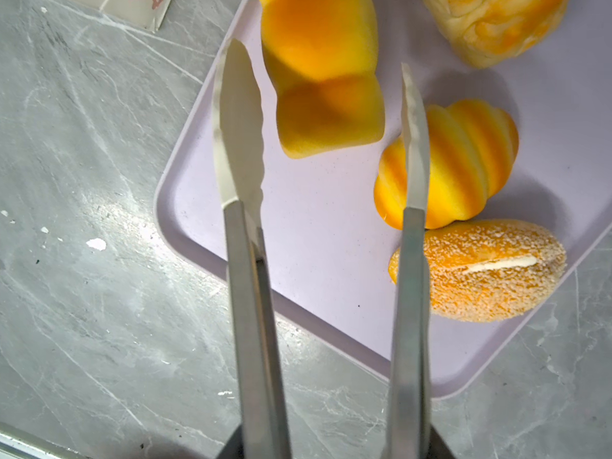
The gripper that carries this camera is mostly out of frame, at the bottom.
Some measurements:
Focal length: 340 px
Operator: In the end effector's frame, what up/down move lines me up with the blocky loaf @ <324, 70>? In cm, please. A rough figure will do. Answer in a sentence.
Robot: The up/down move of the end effector in its own frame that lines it up with the blocky loaf @ <324, 70> is 8 centimeters up.
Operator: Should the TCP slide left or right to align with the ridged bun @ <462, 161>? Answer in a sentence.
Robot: For alignment with the ridged bun @ <462, 161>, the direction of travel is right.
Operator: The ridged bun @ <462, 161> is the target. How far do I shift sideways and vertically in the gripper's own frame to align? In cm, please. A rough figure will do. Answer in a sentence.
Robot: To center the ridged bun @ <462, 161> on the tool axis, the gripper moves 7 centimeters right and 4 centimeters up.
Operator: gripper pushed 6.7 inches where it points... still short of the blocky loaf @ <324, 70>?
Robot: no
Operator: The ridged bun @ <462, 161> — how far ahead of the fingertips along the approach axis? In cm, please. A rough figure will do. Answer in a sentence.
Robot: The approach depth from the fingertips to the ridged bun @ <462, 161> is about 12 centimeters.
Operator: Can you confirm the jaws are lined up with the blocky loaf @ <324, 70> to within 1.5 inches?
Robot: no
